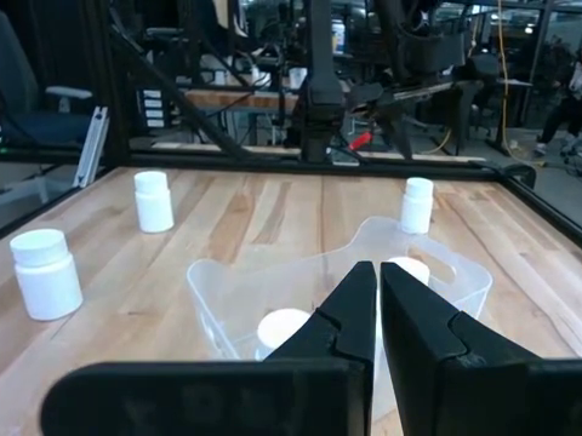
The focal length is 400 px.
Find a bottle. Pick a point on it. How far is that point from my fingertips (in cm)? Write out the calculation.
Where the fingertips would meet: at (387, 284), depth ≈ 10.9 cm
Bottle: at (152, 193), depth ≈ 48.4 cm
Ahead = object depth − fingertip depth = 48.4 − 10.9 = 37.5 cm
Right of the fingertips ≈ -25.1 cm
Down from the fingertips ≈ -4.8 cm
Straight-line distance = √(ahead² + right² + down²) = √(37.5² + (-25.1)² + (-4.8)²) = 45.4 cm
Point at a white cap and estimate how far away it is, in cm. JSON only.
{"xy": [39, 246], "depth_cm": 31.9}
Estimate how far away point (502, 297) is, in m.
0.417
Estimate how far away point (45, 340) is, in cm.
31.9
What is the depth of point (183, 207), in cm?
57.8
